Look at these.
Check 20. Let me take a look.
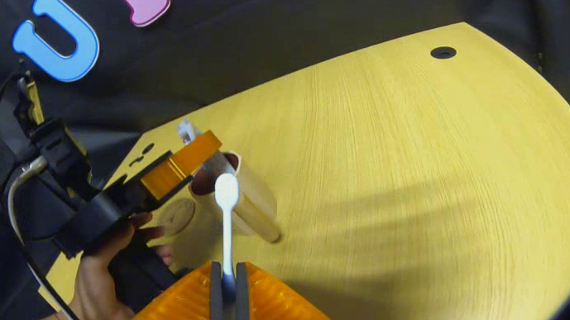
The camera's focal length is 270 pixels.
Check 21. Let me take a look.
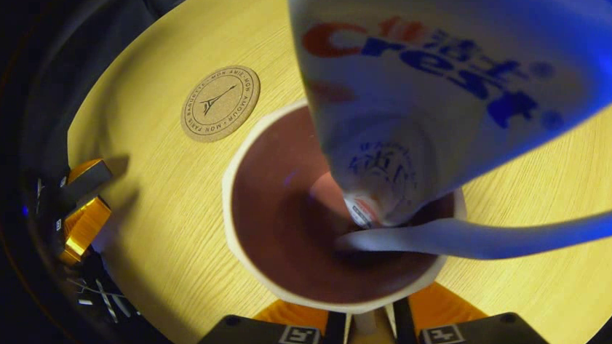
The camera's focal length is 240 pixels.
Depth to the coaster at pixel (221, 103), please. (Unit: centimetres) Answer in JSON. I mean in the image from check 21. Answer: {"value_cm": 21.9}
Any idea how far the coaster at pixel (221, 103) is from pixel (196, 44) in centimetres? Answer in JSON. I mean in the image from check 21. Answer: {"value_cm": 15.8}
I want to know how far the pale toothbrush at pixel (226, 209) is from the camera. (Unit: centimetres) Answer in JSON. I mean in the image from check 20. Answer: {"value_cm": 15.0}
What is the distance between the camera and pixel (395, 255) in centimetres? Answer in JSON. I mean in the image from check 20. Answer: {"value_cm": 23.9}
